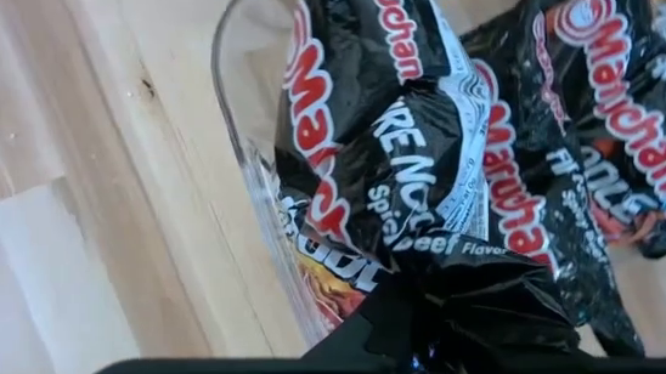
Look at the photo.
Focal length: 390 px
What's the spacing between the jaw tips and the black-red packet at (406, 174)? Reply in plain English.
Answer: The distance separating the black-red packet at (406, 174) from the fingertips is 0.033 meters.
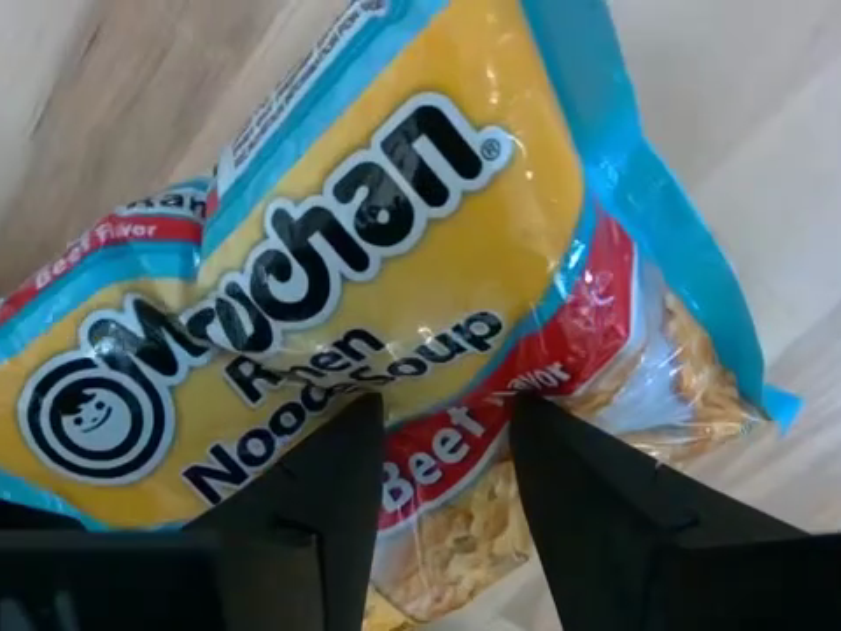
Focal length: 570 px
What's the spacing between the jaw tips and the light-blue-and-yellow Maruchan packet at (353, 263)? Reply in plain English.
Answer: The distance separating the light-blue-and-yellow Maruchan packet at (353, 263) from the fingertips is 0.044 meters.
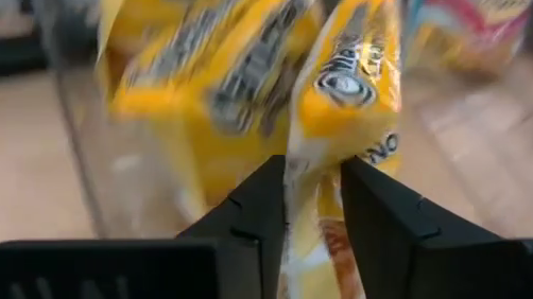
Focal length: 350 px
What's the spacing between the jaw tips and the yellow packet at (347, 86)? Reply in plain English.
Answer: The distance separating the yellow packet at (347, 86) from the fingertips is 0.032 meters.
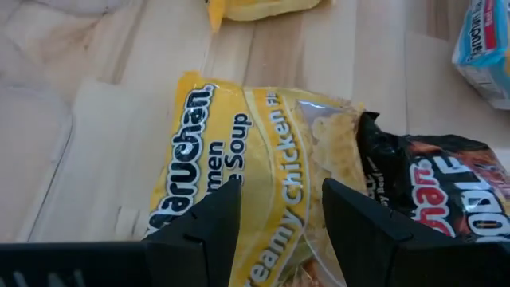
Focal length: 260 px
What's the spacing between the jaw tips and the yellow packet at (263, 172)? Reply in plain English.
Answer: The distance separating the yellow packet at (263, 172) from the fingertips is 0.011 meters.
